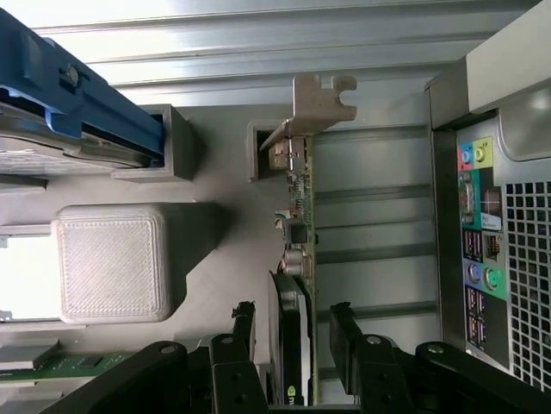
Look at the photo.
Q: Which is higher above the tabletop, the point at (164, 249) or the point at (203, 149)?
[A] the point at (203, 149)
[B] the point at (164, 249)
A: [B] the point at (164, 249)
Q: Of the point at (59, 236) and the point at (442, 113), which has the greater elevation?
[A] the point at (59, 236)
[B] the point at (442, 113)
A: [A] the point at (59, 236)
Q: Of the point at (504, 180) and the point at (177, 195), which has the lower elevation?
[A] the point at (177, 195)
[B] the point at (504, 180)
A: [A] the point at (177, 195)
